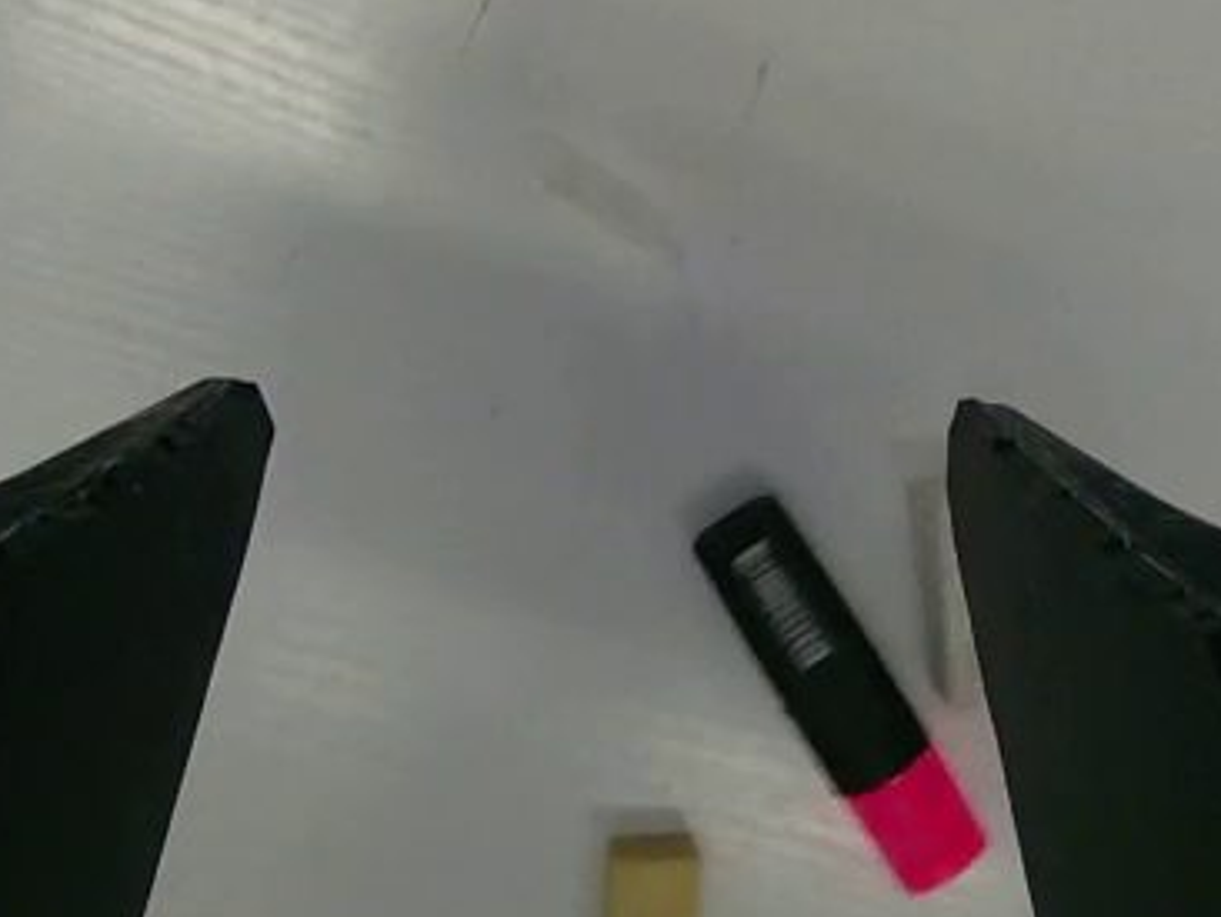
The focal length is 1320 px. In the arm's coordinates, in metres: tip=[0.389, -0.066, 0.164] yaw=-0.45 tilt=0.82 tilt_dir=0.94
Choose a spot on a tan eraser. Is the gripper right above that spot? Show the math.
Tan eraser: at (655, 868)
Where the gripper would land: (504, 293)
Offset right in the picture ≈ 0.034 m
Offset up in the picture ≈ -0.137 m
Picture right, in the arm's axes = (cos(yaw), sin(yaw)) = (cos(-0.45), sin(-0.45)) = (0.900, -0.435)
Picture up, in the arm's axes = (-sin(yaw), cos(yaw)) = (0.435, 0.900)
Move = offset right · picture right + offset up · picture up = 0.034 · (0.900, -0.435) + (-0.137) · (0.435, 0.900) = (-0.029, -0.138) m
Target = tip + move = (0.389, -0.066) + (-0.029, -0.138) = (0.360, -0.204) m
Length of the move = √((-0.029)² + (-0.138)²) = 0.141 m
Lined up (within 0.02 m)? 0.141 ≥ 0.02, so no
